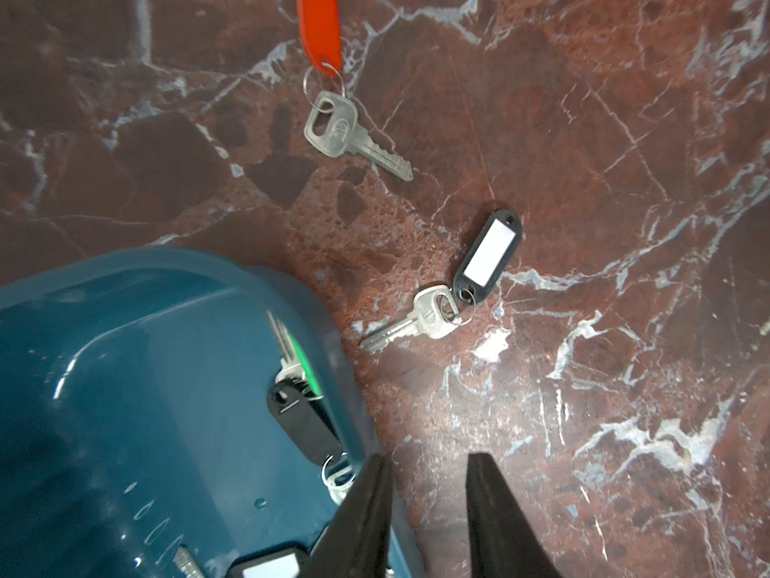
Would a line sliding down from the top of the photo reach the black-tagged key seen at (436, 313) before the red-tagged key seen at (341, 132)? No
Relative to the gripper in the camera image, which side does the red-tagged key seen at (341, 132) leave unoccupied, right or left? Right
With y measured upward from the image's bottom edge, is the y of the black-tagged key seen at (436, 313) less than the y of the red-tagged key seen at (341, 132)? Yes
